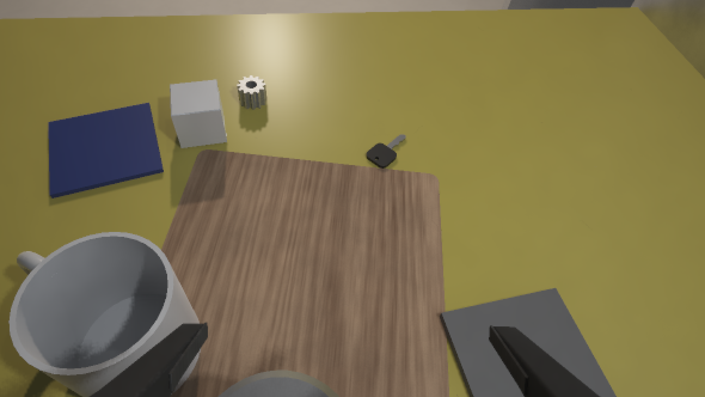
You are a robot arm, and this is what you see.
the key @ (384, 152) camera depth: 43.1 centimetres
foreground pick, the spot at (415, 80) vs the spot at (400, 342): the spot at (400, 342)
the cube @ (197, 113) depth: 39.1 centimetres
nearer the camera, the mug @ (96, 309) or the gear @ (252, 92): the mug
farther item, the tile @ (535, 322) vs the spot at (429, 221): the spot at (429, 221)
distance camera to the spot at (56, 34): 50.6 centimetres
